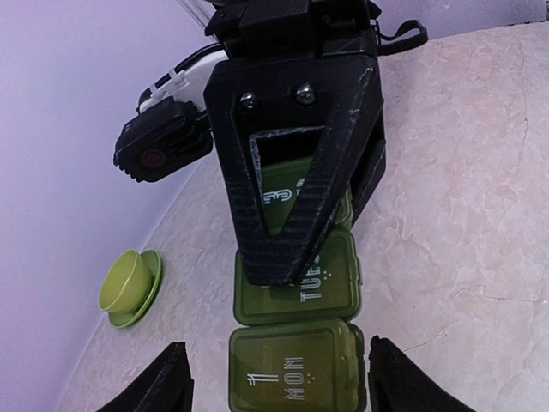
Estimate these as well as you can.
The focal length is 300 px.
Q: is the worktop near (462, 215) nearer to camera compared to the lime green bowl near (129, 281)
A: yes
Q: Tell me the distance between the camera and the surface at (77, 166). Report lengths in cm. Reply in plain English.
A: Looking through the camera, the surface at (77, 166) is about 50.6 centimeters away.
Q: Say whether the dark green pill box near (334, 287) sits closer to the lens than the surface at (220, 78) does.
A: yes
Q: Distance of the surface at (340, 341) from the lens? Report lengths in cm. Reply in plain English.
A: From where the picture was taken, the surface at (340, 341) is about 7.4 centimeters away.
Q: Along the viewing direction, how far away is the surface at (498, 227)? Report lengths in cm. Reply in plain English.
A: The distance between the lens and the surface at (498, 227) is 19.2 centimeters.
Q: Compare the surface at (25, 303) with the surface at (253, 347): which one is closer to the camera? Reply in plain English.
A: In the depth comparison of the surface at (25, 303) and the surface at (253, 347), the closer one is the surface at (253, 347).
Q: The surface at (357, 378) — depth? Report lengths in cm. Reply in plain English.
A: In camera coordinates, the surface at (357, 378) has a depth of 7.3 centimeters.
